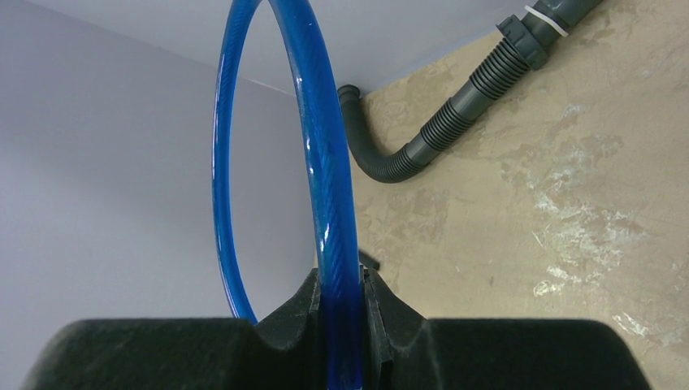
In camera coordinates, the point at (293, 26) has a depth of 11.0 centimetres.
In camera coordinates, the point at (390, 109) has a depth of 65.8 centimetres.
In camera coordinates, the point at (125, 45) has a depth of 67.2 centimetres.
